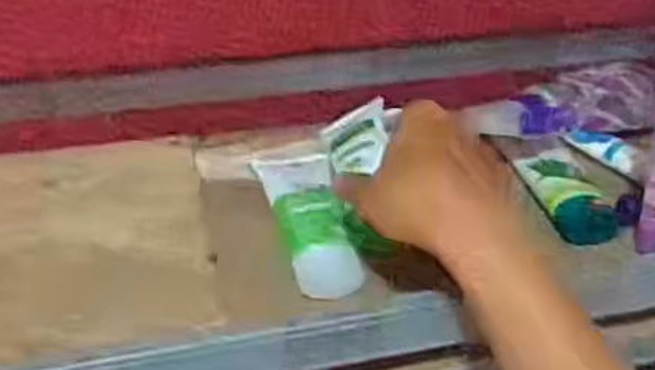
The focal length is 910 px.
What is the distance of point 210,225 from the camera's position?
2.213 ft

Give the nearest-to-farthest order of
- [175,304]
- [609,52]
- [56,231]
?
[175,304] → [56,231] → [609,52]

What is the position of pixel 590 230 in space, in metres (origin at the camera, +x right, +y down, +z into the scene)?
(0.196, 0.034, 0.667)

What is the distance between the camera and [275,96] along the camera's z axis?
885 millimetres

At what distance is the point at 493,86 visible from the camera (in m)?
0.854

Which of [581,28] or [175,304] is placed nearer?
[175,304]

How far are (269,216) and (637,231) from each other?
0.273m

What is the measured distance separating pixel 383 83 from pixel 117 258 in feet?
1.105

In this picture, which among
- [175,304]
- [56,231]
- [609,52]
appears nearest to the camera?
[175,304]

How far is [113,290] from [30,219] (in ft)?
0.340

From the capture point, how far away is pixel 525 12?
85.3 centimetres

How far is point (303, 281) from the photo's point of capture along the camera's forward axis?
0.604 metres

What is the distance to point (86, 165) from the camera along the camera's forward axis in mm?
746

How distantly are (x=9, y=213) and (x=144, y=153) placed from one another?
0.113 meters

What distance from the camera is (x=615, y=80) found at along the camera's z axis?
81.1cm

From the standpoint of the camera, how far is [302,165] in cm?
71.4

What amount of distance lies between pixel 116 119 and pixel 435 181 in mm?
447

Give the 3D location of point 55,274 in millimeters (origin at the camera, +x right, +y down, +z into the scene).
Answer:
(-186, 62, 648)

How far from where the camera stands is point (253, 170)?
71.3 cm

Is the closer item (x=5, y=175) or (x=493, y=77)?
(x=5, y=175)

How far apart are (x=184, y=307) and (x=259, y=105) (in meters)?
0.311

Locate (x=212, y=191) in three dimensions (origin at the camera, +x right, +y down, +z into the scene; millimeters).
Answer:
(-87, 5, 704)
